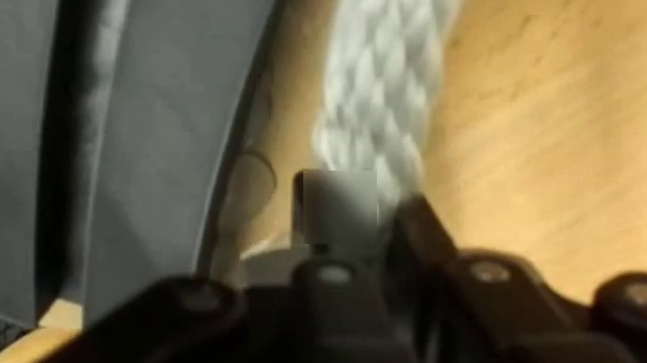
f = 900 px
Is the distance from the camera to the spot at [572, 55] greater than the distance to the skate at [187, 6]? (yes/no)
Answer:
yes
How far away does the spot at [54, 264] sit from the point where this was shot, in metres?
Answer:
roughly 0.184 m
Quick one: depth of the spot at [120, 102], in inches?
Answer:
roughly 6.3 in
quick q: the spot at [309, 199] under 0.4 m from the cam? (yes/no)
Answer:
yes
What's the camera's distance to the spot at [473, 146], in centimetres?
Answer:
roughly 23.3 cm
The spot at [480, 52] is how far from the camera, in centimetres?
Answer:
roughly 22.0 cm
